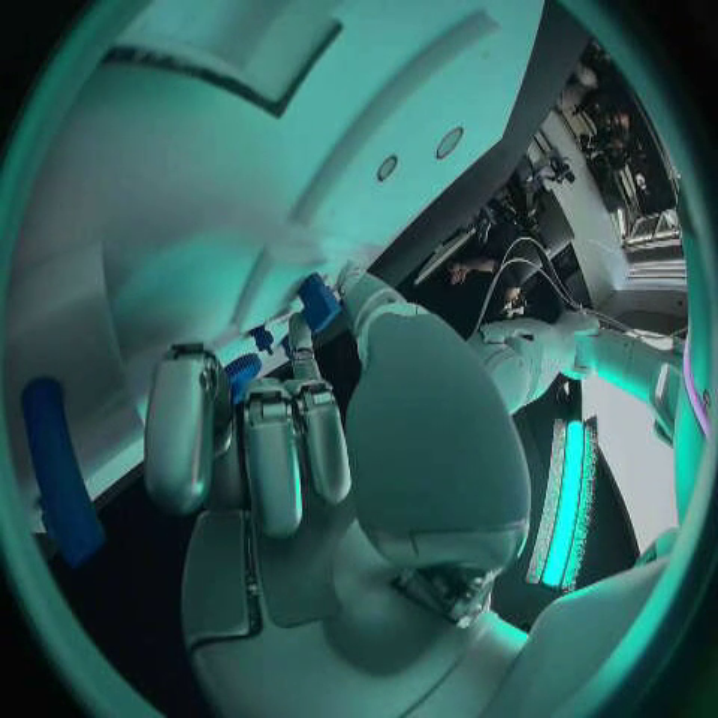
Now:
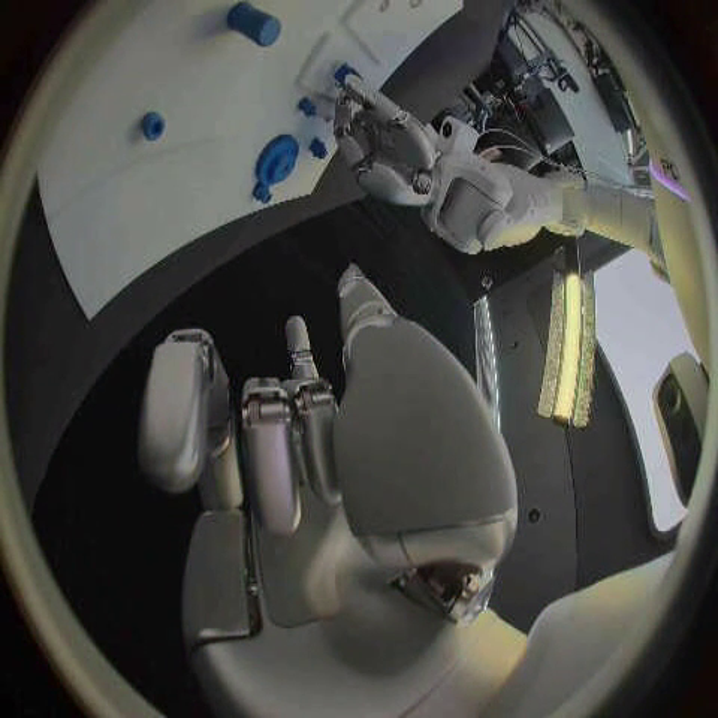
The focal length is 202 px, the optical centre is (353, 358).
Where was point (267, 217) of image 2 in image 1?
hidden
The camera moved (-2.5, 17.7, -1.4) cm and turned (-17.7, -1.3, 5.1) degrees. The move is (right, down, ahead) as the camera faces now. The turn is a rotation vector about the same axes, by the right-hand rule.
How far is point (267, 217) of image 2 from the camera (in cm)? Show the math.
Match in image 1: hidden, so can't triangulate
Estimated depth ≈ 32.8 cm
